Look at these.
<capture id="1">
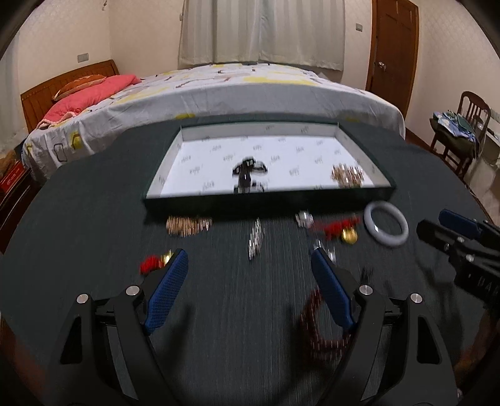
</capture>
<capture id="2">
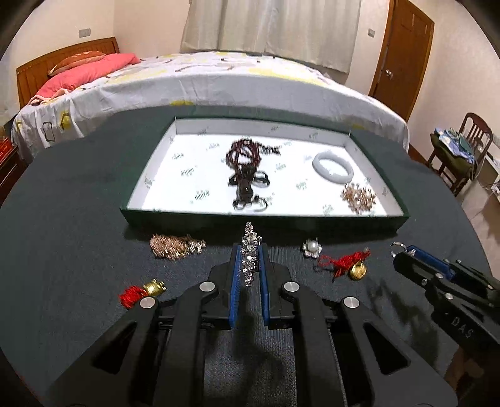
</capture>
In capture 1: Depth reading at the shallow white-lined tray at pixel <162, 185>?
25.4 cm
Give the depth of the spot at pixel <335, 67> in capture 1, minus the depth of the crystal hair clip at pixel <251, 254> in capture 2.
136.5 cm
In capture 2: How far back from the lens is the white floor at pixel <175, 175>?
23.2 cm
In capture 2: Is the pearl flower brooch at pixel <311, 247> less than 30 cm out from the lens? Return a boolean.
true
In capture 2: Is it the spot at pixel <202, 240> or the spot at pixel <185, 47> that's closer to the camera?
the spot at pixel <202, 240>
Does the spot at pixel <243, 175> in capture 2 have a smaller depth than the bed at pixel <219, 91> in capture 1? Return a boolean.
true
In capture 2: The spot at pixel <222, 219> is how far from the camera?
15.8 cm
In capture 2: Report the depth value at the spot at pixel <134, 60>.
100.8 cm
